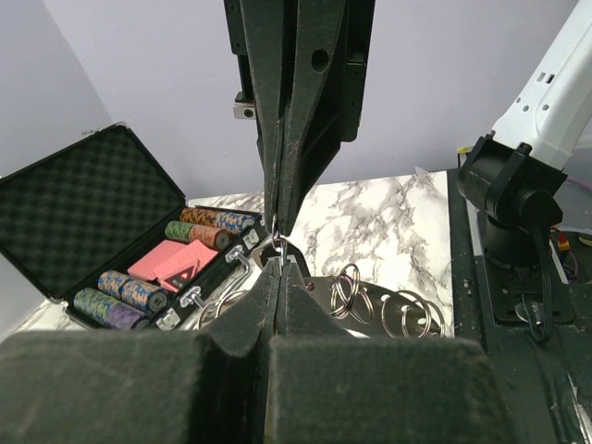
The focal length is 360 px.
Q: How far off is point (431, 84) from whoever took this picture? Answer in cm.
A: 62.1
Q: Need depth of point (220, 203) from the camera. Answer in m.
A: 0.802
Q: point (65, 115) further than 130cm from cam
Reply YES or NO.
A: NO
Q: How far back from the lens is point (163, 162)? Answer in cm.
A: 88.4
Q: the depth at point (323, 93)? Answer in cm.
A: 18.7
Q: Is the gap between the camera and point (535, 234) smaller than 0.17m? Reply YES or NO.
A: NO
